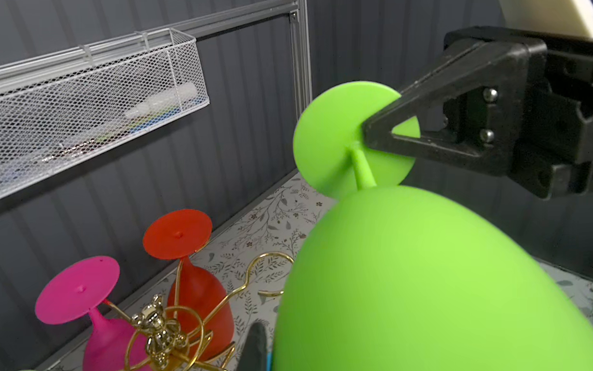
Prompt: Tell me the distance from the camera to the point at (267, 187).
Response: Around 97.0 cm

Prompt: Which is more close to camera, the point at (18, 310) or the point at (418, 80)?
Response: The point at (418, 80)

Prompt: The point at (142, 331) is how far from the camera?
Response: Around 25.9 cm

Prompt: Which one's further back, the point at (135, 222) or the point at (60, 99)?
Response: The point at (135, 222)

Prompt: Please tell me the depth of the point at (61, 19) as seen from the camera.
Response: Around 44.7 cm

